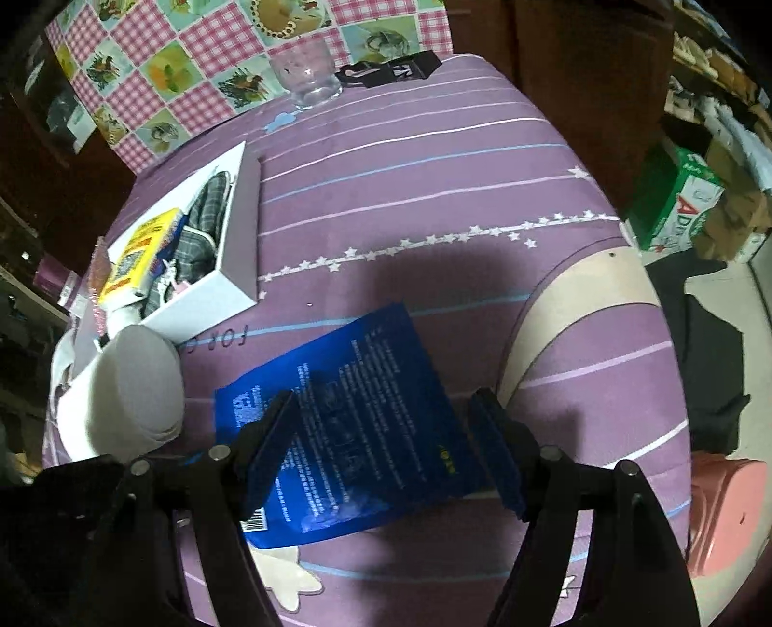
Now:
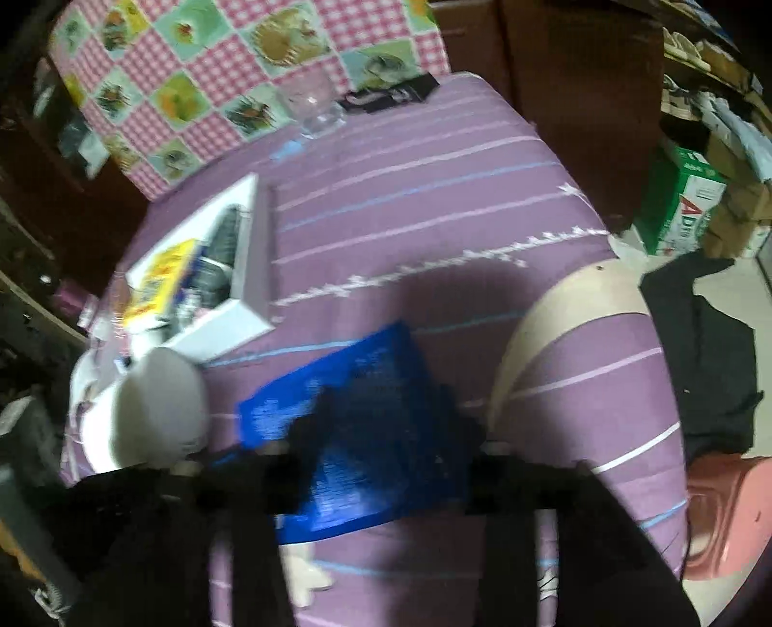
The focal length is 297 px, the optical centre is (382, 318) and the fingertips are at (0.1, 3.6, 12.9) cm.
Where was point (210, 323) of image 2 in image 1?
[189, 297]
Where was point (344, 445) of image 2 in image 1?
[335, 438]
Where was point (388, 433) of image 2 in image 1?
[384, 425]
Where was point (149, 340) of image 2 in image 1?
[125, 317]
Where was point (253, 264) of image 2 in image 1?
[238, 234]
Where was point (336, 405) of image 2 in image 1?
[326, 393]
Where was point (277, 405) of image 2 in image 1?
[262, 391]
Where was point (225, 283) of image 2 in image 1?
[208, 255]
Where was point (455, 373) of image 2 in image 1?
[458, 359]
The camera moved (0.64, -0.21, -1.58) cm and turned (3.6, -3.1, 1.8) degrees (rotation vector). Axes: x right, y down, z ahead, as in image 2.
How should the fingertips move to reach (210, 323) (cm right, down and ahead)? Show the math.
Same point in image 1: (189, 297)
Lens distortion: too large to triangulate
Estimated depth ≈ 17.4 cm
Right of the camera ≈ -11.4 cm
Down from the camera ≈ 0.3 cm
From the fingertips = (right, down, depth) - fingertips = (-11.4, 0.3, 17.4) - (0.1, 3.6, 12.9) = (-11.5, -3.3, 4.5) cm
Between the fingers? no
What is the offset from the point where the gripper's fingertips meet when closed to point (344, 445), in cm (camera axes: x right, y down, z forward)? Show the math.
Same point in image 1: (335, 438)
Lens distortion: too large to triangulate
Estimated depth ≈ 13.7 cm
Right of the camera ≈ -1.9 cm
Down from the camera ≈ 6.3 cm
From the fingertips = (right, down, depth) - fingertips = (-1.9, 6.3, 13.7) - (0.1, 3.6, 12.9) = (-2.0, 2.7, 0.8) cm
Between the fingers? no
